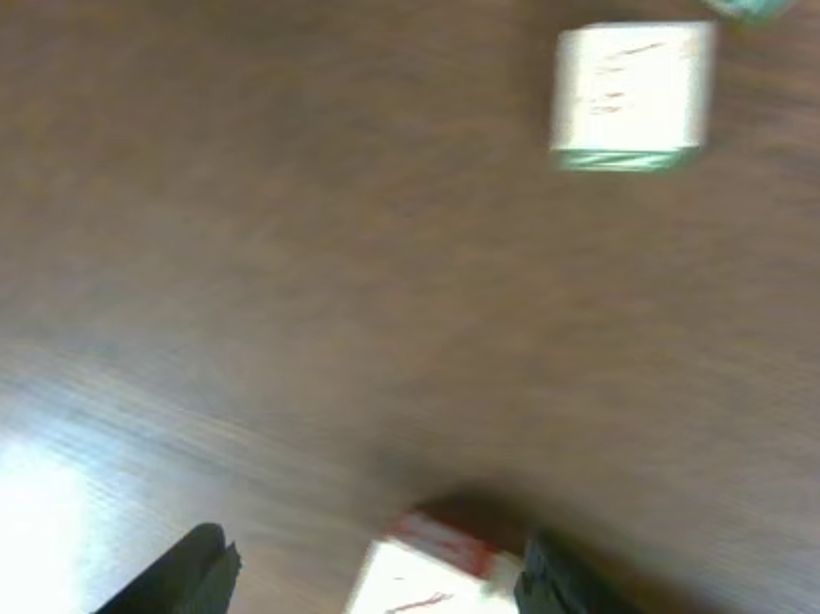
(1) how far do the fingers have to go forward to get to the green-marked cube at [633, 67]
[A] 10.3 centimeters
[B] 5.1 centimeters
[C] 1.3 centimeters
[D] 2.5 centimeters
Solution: [A] 10.3 centimeters
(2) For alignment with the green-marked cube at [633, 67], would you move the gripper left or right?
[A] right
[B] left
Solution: [A] right
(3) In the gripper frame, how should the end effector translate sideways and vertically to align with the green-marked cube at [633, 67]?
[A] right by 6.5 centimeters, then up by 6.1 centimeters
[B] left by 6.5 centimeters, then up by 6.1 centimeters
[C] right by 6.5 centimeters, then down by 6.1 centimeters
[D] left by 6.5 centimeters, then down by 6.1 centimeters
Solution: [A] right by 6.5 centimeters, then up by 6.1 centimeters
